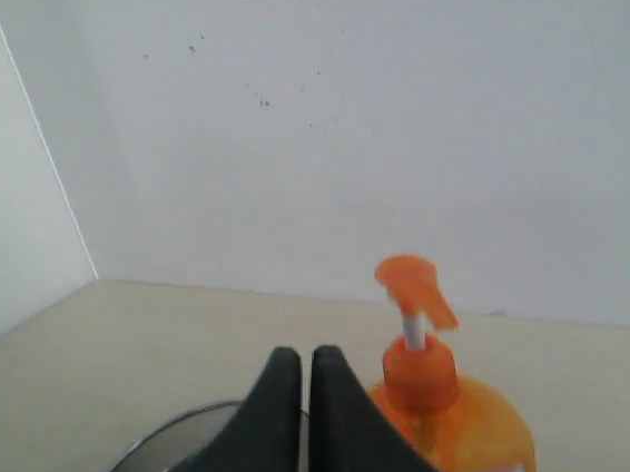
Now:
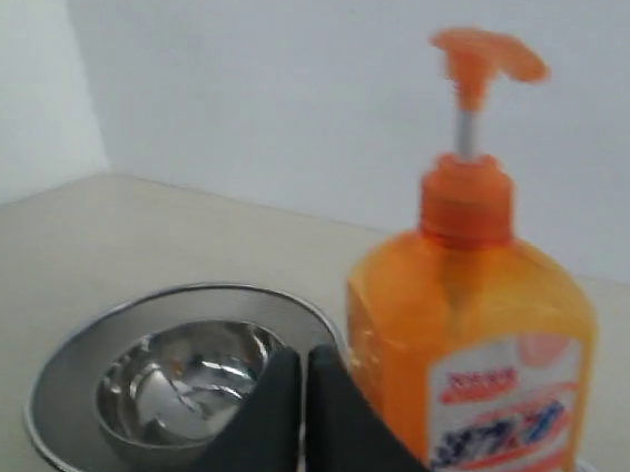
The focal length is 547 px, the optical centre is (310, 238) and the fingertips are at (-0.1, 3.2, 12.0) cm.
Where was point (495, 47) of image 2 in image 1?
[419, 293]
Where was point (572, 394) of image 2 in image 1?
out of view
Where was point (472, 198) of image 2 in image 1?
[424, 378]
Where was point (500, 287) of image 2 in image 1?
[455, 439]
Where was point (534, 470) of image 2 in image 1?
out of view
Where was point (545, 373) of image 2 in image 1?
out of view
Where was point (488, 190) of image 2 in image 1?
[435, 370]
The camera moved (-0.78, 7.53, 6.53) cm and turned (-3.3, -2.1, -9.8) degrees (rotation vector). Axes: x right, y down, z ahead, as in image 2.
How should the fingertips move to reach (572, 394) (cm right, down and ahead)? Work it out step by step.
Same point in image 1: out of view, so can't triangulate
Depth by eye ≈ 22.5 cm
Right of the camera = (x − centre x) × depth ÷ focal length = (572 − 310) × 22.5 ÷ 547 = 10.8 cm
Down from the camera = (y − centre y) × depth ÷ focal length = (394 − 238) × 22.5 ÷ 547 = 6.4 cm
Offset = (right, down, depth) − fingertips = (10.8, 6.4, 22.5) − (-0.1, 3.2, 12.0) = (10.9, 3.2, 10.5) cm
Between the fingers? no
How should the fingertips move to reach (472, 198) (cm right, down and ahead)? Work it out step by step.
Same point in image 1: (424, 378)
Lens distortion: small
With the camera's turn undone = (424, 378) rotated by (3.3, 2.1, 9.8) degrees = (420, 365)
Parallax in y = 365 − 198 = 167 px
Pixels from centre = 365 − 238 = 127 px
Depth = (focal length × move down − pixels from centre × move ahead) ÷ parallax = (547 × 7.53 − 127 × 6.53) ÷ 167 = (4118.91 − 829.31) ÷ 167 = 3289.6 ÷ 167 = 19.7 cm
Right of the camera = (x − centre x) × depth ÷ focal length = (472 − 310) × 19.7 ÷ 547 = 5.8 cm
Down from the camera = (y − centre y) × depth ÷ focal length = (198 − 238) × 19.7 ÷ 547 = -1.4 cm
Offset = (right, down, depth) − fingertips = (5.8, -1.4, 19.7) − (-0.1, 3.2, 12.0) = (5.9, -4.6, 7.7) cm
Between the fingers? no
